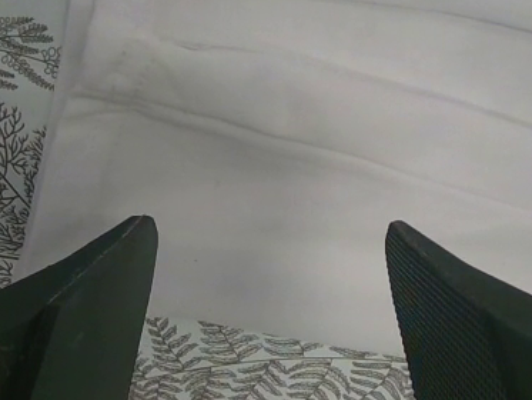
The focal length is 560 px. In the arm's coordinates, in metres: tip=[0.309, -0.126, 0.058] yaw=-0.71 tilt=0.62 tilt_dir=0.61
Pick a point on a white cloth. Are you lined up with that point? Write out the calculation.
White cloth: at (277, 117)
Where the gripper would land, going straight down: (245, 183)
Offset right in the image: about 0.011 m
Offset up in the image: about 0.023 m
Image right, in the arm's axes = (cos(yaw), sin(yaw)) = (cos(-0.71), sin(-0.71)) = (0.758, -0.652)
Image up, in the arm's axes = (-sin(yaw), cos(yaw)) = (0.652, 0.758)
Move = offset right * image right + offset up * image up = 0.011 * (0.758, -0.652) + 0.023 * (0.652, 0.758) = (0.023, 0.010) m
New position = tip + move = (0.309, -0.126) + (0.023, 0.010) = (0.332, -0.116) m
Length of the move = sqrt(0.023^2 + 0.010^2) = 0.025 m
Lined up (within 0.02 m)? 0.025 >= 0.02, so no
